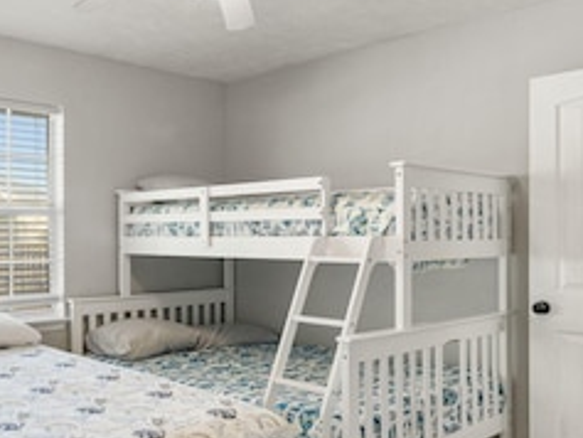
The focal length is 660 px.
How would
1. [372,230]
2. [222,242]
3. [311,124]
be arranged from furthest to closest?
[311,124], [222,242], [372,230]

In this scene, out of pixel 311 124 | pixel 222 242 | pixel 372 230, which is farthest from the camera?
pixel 311 124

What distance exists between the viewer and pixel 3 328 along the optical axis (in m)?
3.22

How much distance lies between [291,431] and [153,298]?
7.18ft

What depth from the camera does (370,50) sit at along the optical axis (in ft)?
14.6

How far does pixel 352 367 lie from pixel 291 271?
1986 mm

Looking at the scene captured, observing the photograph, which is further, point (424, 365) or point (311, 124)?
point (311, 124)

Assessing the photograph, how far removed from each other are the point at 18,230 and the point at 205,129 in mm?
1742

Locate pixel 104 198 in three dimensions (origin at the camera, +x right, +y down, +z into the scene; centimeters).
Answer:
(-126, -14, 426)

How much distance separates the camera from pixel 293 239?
3.42m

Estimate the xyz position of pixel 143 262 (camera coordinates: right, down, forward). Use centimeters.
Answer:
(-105, 30, 451)

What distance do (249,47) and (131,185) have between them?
118 centimetres

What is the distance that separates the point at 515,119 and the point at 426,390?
1.59 m

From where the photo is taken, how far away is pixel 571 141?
11.9ft

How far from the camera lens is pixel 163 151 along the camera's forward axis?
4.70 metres

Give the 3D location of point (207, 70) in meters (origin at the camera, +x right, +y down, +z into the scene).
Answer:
(-0.64, -1.07, 4.80)

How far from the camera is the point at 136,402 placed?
2.35m

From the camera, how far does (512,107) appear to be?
3955mm

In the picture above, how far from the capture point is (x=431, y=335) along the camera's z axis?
3.27 m

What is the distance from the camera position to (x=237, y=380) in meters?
3.46

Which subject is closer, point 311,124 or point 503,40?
point 503,40

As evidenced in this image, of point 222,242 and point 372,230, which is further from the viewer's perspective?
point 222,242

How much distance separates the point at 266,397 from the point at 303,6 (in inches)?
79.4
